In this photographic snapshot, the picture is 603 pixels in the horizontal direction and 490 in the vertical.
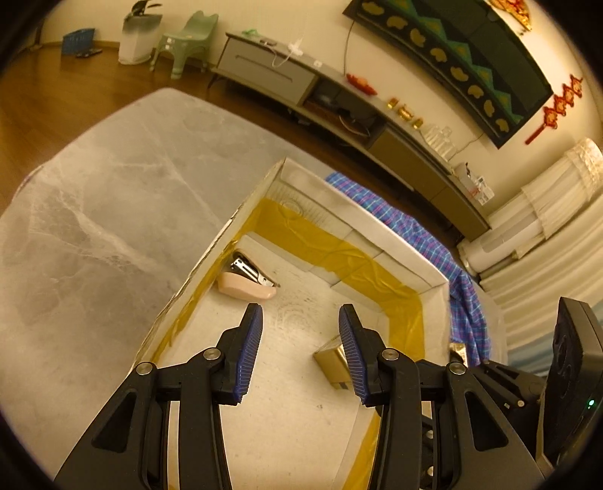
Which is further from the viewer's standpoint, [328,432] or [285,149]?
[285,149]

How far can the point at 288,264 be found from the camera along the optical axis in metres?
0.282

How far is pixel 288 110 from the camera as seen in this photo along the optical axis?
1.470m

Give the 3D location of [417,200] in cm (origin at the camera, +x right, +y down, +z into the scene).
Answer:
(89.7, -37.4, 157.4)

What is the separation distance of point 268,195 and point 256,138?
0.766ft

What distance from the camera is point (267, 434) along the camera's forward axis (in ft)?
0.567

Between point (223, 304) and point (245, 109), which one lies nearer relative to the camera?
point (223, 304)

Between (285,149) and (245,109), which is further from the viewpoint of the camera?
(245,109)

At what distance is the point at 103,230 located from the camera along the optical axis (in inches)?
7.50

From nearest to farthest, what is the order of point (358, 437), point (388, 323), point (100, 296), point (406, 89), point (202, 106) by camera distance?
1. point (100, 296)
2. point (358, 437)
3. point (388, 323)
4. point (202, 106)
5. point (406, 89)

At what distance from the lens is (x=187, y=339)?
0.619 feet

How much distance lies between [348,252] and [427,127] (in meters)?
1.640

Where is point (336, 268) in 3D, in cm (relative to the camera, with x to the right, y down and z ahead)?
(4.4, 2.2, 26.6)

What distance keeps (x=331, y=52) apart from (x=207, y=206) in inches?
60.79

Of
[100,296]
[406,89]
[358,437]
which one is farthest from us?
[406,89]

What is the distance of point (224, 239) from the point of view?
0.143 metres

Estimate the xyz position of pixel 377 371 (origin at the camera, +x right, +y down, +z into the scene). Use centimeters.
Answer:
(2.7, 4.2, 6.9)

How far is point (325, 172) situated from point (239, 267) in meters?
0.284

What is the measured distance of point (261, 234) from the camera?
26.2 centimetres

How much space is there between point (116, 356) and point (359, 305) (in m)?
0.293

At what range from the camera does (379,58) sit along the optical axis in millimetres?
1059

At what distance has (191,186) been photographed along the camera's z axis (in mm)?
274

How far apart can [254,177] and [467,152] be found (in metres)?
1.809
